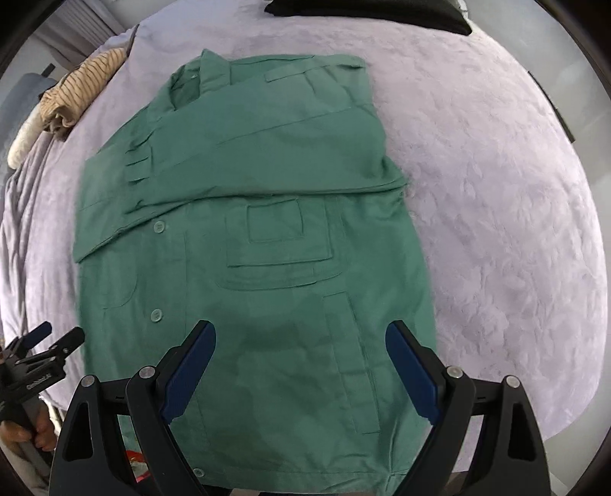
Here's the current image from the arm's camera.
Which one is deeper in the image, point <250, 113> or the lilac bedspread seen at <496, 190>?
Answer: point <250, 113>
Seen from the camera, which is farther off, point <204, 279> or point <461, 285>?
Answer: point <204, 279>
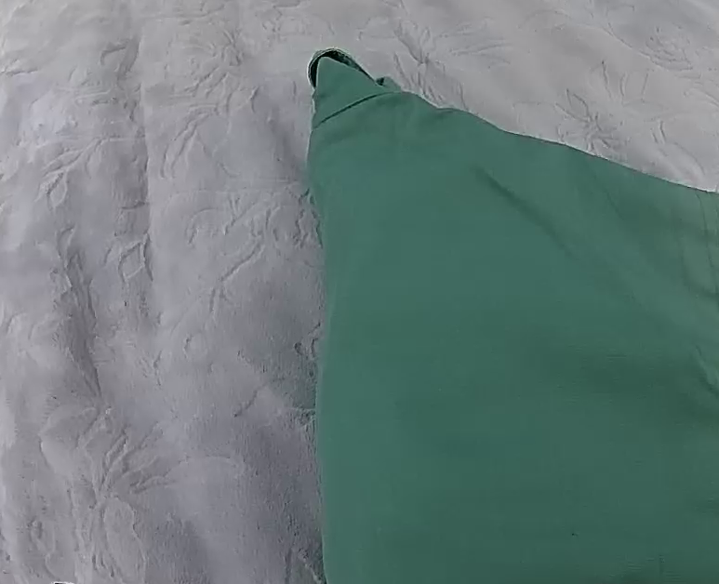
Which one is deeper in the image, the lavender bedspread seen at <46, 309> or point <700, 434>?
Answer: the lavender bedspread seen at <46, 309>
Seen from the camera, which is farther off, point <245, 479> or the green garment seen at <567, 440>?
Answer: point <245, 479>
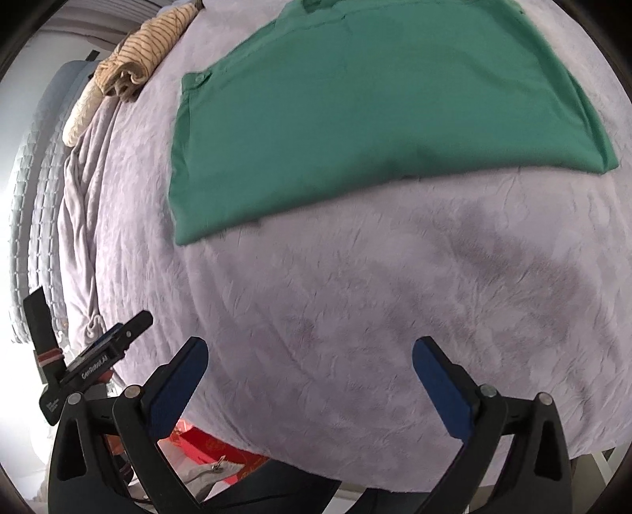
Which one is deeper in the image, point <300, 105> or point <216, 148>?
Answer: point <216, 148>
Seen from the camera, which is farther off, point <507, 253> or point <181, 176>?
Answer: point <181, 176>
